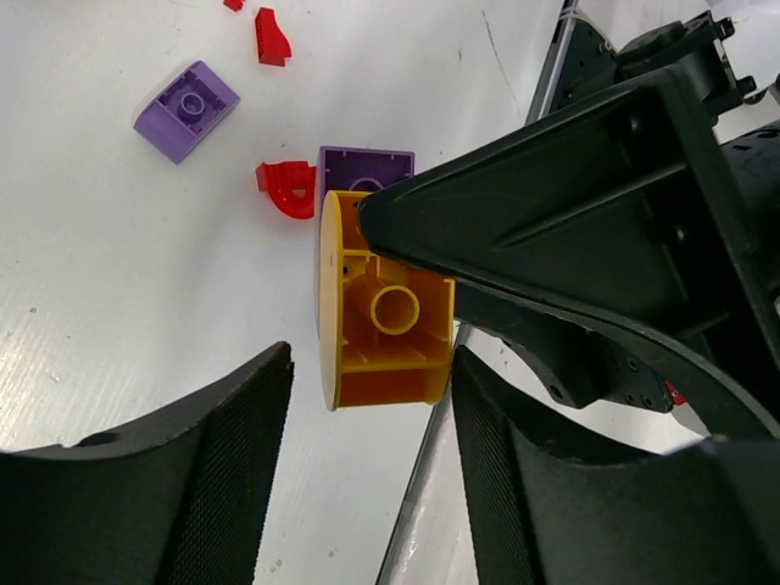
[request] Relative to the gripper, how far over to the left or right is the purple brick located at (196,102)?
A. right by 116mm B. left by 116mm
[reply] B
